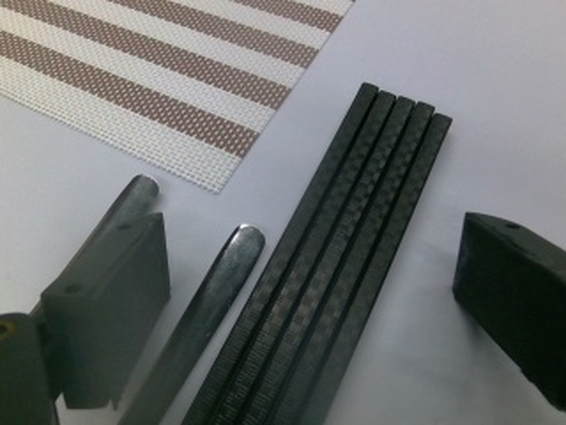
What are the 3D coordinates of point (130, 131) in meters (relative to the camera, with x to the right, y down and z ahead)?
(-0.051, -0.027, 0.127)

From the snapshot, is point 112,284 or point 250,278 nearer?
point 112,284

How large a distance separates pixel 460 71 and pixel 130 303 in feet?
0.443

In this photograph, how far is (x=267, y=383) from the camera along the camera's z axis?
0.088 m

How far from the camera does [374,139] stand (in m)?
0.119

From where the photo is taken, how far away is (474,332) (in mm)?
97

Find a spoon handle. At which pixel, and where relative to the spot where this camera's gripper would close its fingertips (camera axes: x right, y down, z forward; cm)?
[213, 301], offset (-2.5, 1.7, -1.3)

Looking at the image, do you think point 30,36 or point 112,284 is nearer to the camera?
point 112,284

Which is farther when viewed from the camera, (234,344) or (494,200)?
(494,200)

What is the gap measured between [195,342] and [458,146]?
100mm

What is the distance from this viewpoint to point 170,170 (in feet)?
0.393

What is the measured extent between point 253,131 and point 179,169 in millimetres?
27

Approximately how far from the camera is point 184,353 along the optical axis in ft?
0.308

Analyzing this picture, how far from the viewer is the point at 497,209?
113 mm

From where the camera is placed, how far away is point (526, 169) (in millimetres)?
120

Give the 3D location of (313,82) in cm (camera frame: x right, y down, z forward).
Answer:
(1.1, -4.7, 13.8)

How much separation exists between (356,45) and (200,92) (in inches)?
2.45

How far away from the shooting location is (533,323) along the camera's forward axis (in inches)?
2.65
